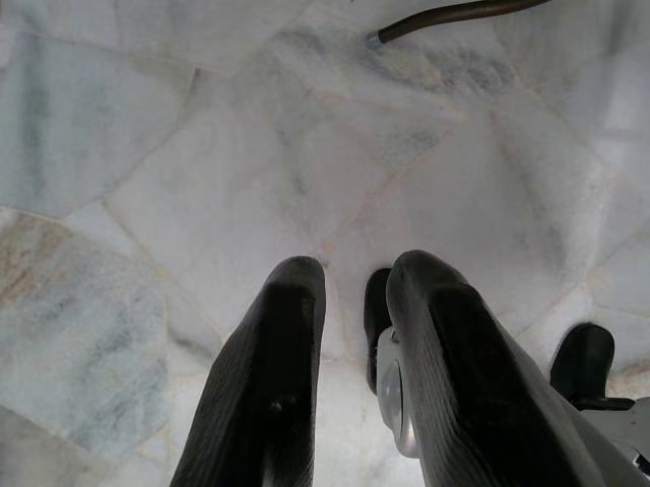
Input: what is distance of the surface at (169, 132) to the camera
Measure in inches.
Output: 27.7 in
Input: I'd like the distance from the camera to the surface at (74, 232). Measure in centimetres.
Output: 70.5 cm
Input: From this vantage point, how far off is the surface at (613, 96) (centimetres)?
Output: 65.9 cm
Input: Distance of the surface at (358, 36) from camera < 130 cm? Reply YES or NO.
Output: YES
